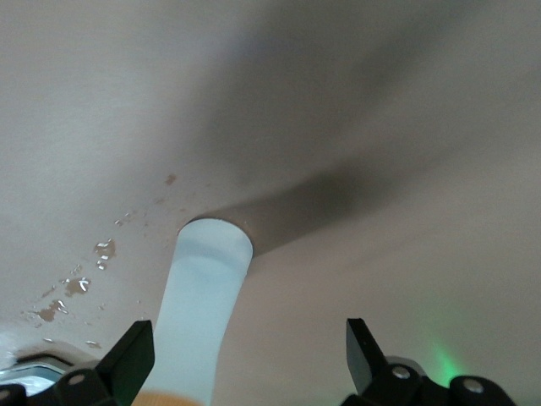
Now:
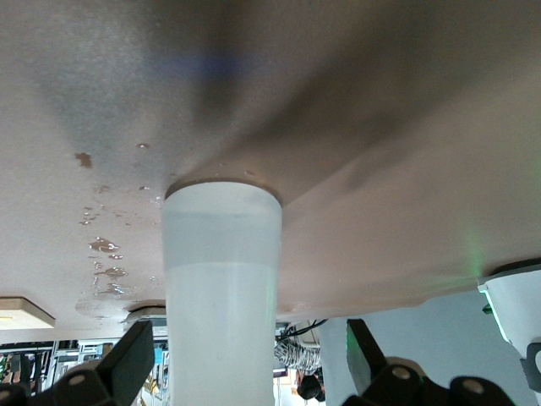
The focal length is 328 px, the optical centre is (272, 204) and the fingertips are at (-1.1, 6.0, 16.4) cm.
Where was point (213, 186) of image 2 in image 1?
[224, 223]
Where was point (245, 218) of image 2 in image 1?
[229, 260]
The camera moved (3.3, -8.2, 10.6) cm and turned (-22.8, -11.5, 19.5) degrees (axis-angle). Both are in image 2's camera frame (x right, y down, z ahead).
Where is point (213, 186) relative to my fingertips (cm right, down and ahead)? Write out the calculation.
Match in image 1: (224, 223)
Lens distortion: small
With the camera's turn undone = (224, 223) rotated by (22.8, 11.5, -19.5) degrees = (275, 95)
Disparity in y = 95 - 186 = -91 px
Pixels from centre = 95 - 204 = -109 px
Depth = (focal length × move down - pixels from centre × move ahead) / disparity = (328 × (-8.2) - (-109) × 10.6) / (-91) = (-2689.6 - (-1155.4)) / (-91) = -1534.2 / (-91) = 16.9 cm
Right of the camera = (x - centre x) × depth / focal length = (213 - 272) × 16.9 / 328 = -3.0 cm
Down from the camera = (y - centre y) × depth / focal length = (186 - 204) × 16.9 / 328 = -0.9 cm
Offset = (right, down, depth) - fingertips = (-3.0, -0.9, 16.9) - (-1.1, 6.0, 16.4) = (-1.9, -6.9, 0.5) cm
Between the fingers? no
